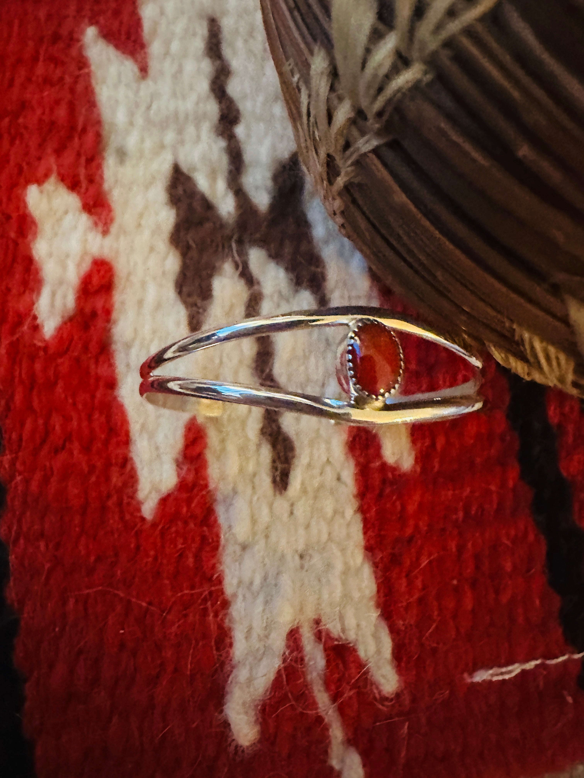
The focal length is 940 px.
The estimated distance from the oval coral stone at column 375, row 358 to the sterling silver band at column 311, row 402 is 15 mm.
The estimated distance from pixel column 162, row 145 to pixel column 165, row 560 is 91 mm.
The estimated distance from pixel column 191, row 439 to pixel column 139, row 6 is 101 mm.
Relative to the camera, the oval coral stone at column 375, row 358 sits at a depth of 169 mm.
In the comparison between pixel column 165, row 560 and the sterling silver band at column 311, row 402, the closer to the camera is the sterling silver band at column 311, row 402.
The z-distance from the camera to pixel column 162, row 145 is 209 mm.
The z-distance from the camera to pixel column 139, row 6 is 215 mm.
